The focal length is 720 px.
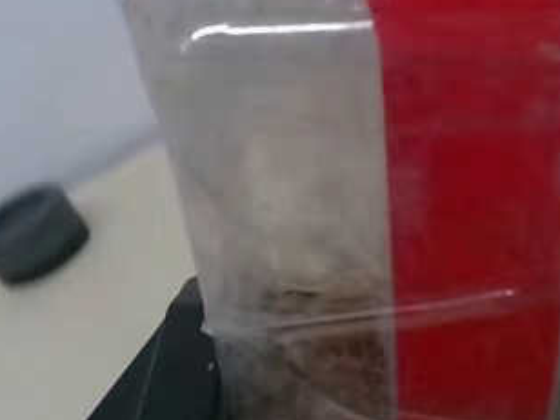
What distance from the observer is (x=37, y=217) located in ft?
1.410

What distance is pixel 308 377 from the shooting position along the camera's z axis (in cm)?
6.1

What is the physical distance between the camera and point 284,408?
0.206 feet

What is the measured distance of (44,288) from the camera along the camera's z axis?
424 mm

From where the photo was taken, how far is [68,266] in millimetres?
435
